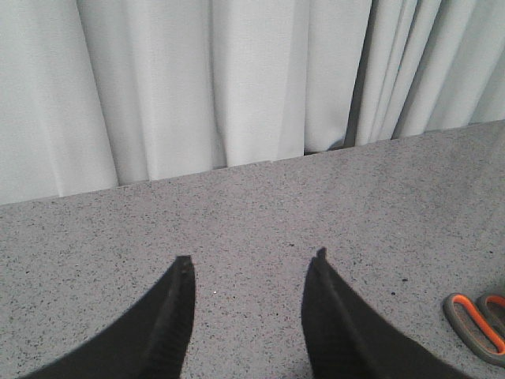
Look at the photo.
claw tip to the scissors distance: 15.1 inches
